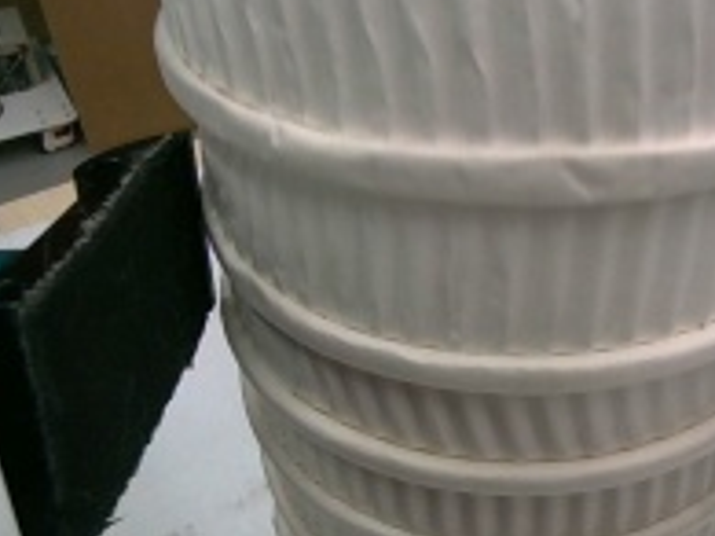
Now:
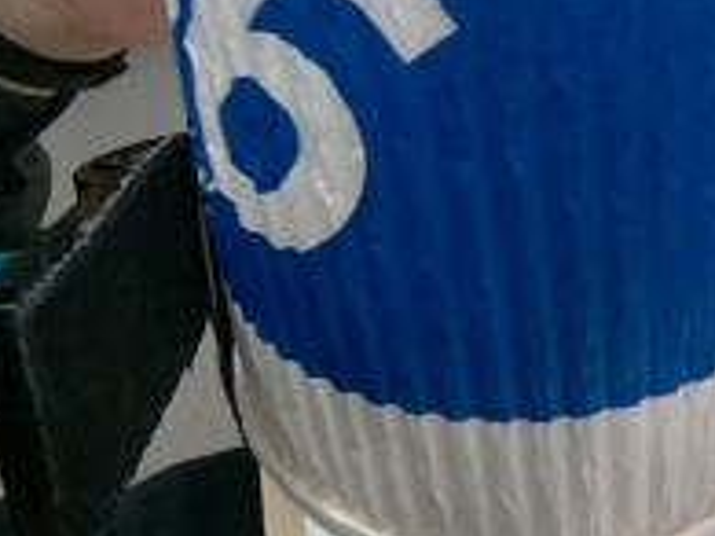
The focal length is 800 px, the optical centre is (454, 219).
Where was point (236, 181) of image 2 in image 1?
moved
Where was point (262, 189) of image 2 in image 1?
moved
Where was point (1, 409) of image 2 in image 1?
on the gripper
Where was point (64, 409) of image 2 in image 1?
on the gripper
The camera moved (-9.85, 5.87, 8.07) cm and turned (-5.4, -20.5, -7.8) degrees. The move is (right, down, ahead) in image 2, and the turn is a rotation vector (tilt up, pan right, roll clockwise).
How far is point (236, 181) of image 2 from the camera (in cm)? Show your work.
Same point in image 1: it moved, so can't triangulate
Depth by eye ≈ 7.5 cm
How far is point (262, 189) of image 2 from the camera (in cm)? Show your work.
Same point in image 1: it moved, so can't triangulate
Depth by eye ≈ 7.3 cm
